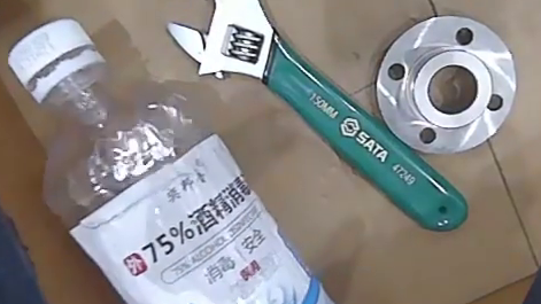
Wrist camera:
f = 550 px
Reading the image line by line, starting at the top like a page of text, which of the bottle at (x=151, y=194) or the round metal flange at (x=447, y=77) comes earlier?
The round metal flange

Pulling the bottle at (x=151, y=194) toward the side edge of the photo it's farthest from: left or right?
Right

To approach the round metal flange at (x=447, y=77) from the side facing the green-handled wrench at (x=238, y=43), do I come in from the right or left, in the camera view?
Left

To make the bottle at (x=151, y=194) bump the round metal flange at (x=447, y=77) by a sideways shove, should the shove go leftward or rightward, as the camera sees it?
Rightward

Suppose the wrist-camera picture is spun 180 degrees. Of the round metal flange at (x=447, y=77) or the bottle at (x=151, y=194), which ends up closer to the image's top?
The bottle

